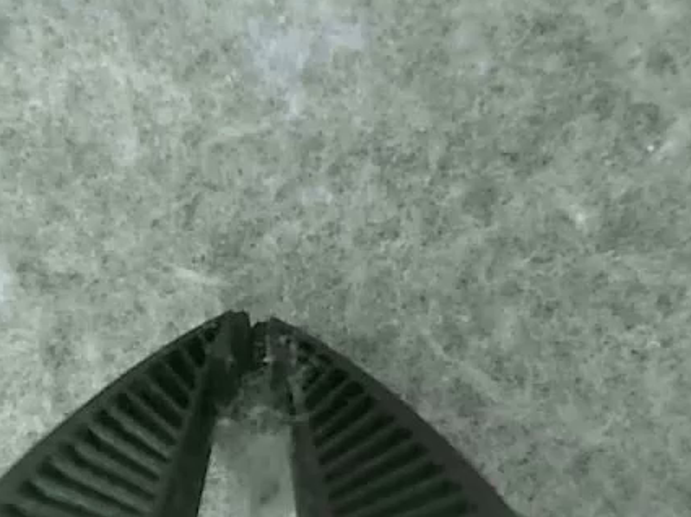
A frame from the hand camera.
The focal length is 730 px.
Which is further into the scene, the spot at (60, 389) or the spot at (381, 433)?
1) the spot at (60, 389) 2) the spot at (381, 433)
1
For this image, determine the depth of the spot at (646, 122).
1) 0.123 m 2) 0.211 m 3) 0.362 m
1
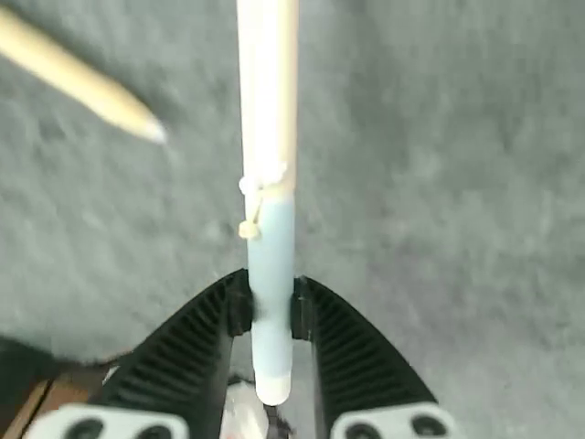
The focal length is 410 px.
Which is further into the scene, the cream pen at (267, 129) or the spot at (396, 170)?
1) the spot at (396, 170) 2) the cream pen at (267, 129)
1
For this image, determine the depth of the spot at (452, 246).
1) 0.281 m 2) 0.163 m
2
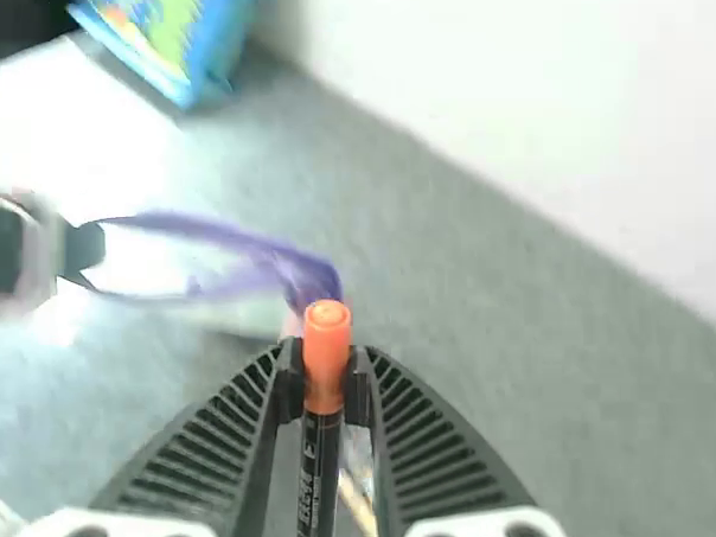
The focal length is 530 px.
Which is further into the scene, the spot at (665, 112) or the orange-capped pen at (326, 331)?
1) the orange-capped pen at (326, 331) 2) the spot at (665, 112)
2
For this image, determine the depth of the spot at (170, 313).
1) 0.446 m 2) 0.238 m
1
